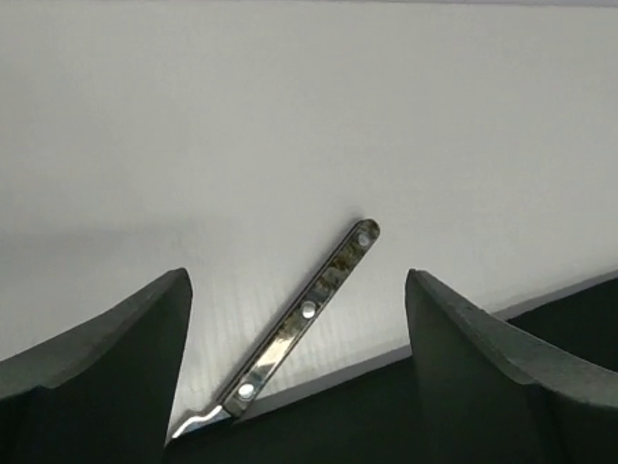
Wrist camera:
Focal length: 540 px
(1) Tell me the distance from the viewpoint to the spot at pixel (215, 386). A rough figure will do.
Solution: approximately 24 cm
(2) The spot at pixel (215, 386) from the spot at pixel (164, 46), distance? A rough figure will do.
Solution: approximately 15 cm
(3) Would you say the spot at pixel (164, 46) sits under 40 cm away from the camera?
Solution: yep
(4) I want to know how far the spot at pixel (452, 6) is from the camera. A rough figure will do.
Solution: approximately 32 cm
(5) Next: the spot at pixel (556, 344) or the spot at pixel (293, 336), which is closer to the camera?
Solution: the spot at pixel (293, 336)
(6) How far is the spot at pixel (357, 146) from where the picture was taken? A rough figure will do.
Solution: approximately 28 cm
(7) Compute the depth of the spot at pixel (343, 146) in camera coordinates. A rough figure will do.
Solution: approximately 28 cm
